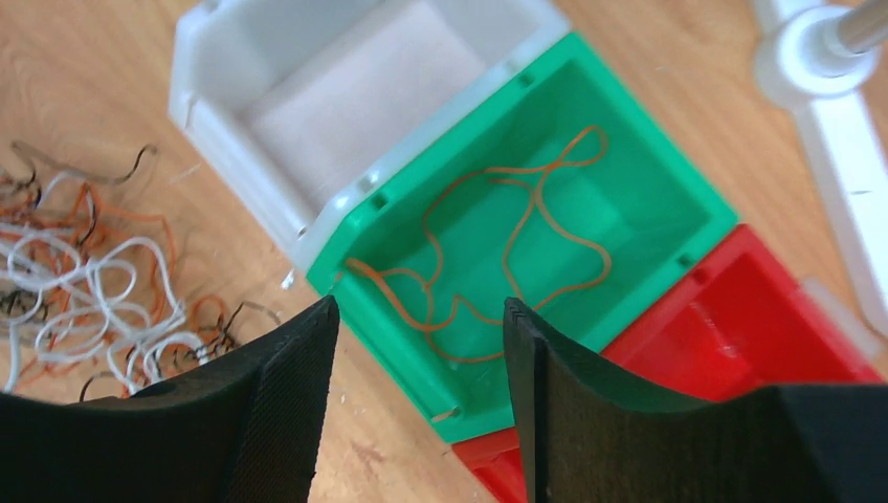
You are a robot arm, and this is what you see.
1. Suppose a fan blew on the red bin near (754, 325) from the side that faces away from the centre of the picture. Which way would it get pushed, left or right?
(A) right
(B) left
B
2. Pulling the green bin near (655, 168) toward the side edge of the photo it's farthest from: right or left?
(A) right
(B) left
B
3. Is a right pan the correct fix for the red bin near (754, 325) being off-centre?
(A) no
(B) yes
B
